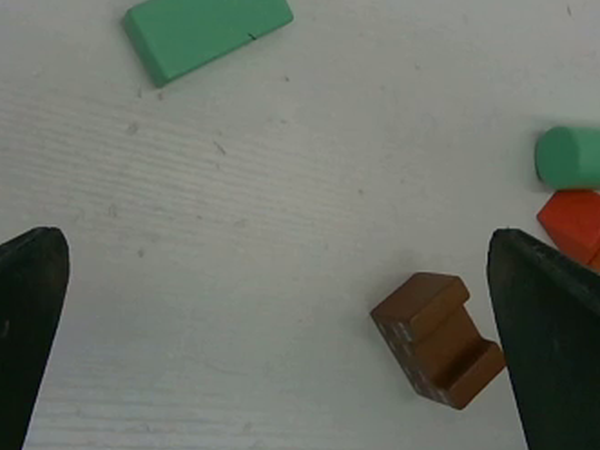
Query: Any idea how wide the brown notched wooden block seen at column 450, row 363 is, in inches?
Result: Approx. 1.3 in
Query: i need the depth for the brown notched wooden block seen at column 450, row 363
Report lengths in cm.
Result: Approx. 28.2 cm
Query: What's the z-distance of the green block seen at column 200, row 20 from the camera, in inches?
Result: Approx. 10.3 in
